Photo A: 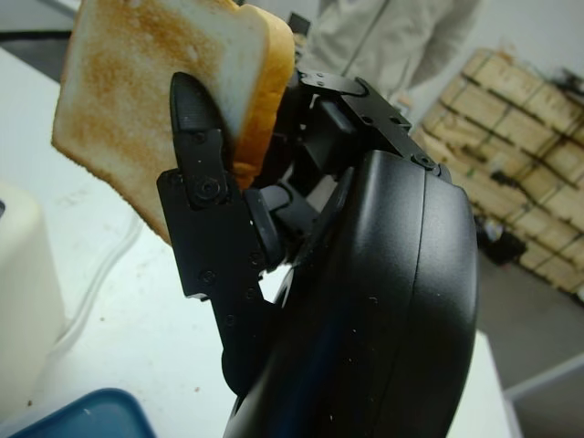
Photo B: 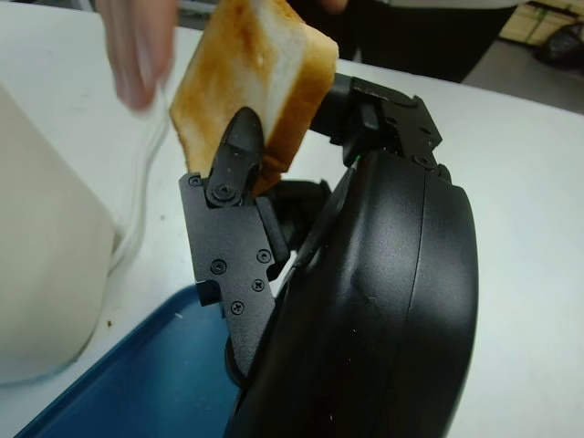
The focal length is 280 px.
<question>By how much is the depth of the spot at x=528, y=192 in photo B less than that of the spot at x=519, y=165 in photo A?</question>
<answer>7.0 feet</answer>
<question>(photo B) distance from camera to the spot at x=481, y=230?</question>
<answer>~0.9 feet</answer>
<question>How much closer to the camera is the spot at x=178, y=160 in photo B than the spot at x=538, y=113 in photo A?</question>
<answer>6.7 feet</answer>
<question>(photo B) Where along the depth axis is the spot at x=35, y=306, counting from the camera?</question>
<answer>~0.4 feet</answer>
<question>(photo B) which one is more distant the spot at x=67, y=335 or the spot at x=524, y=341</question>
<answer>the spot at x=524, y=341</answer>
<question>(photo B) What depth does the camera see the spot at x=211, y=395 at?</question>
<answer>~0.6 feet</answer>
